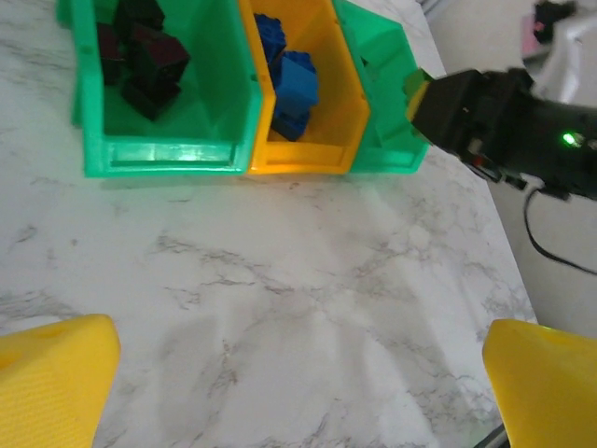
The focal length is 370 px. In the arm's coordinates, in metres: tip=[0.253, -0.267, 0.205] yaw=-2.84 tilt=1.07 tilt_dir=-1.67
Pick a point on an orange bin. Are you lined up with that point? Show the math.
Orange bin: at (328, 147)
Where the gripper would land if lowered vertically: (131, 363)
Gap right in the picture ≈ 0.130 m
Gap up in the picture ≈ 0.197 m
Picture right, in the arm's axes = (cos(yaw), sin(yaw)) = (cos(-2.84), sin(-2.84)) = (-0.955, -0.297)
Picture up, in the arm's axes = (-sin(yaw), cos(yaw)) = (0.297, -0.955)
Move = gap right × picture right + gap up × picture up = 0.130 × (-0.955, -0.297) + 0.197 × (0.297, -0.955) = (-0.066, -0.227) m
Target = tip + move = (0.253, -0.267) + (-0.066, -0.227) = (0.187, -0.494) m
Distance to move = √((-0.066)² + (-0.227)²) = 0.236 m
Lined up (within 0.02 m)? 0.236 ≥ 0.02, so no
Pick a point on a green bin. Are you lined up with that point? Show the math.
Green bin: at (196, 140)
Where the gripper would land if lowered vertically: (131, 363)
Gap right in the picture ≈ 0.006 m
Gap up in the picture ≈ 0.152 m
Picture right, in the arm's axes = (cos(yaw), sin(yaw)) = (cos(-2.84), sin(-2.84)) = (-0.955, -0.297)
Picture up, in the arm's axes = (-sin(yaw), cos(yaw)) = (0.297, -0.955)
Move = gap right × picture right + gap up × picture up = 0.006 × (-0.955, -0.297) + 0.152 × (0.297, -0.955) = (0.039, -0.147) m
Target = tip + move = (0.253, -0.267) + (0.039, -0.147) = (0.292, -0.414) m
Distance to move = √(0.039² + (-0.147)²) = 0.152 m
Lined up (within 0.02 m)? 0.152 ≥ 0.02, so no
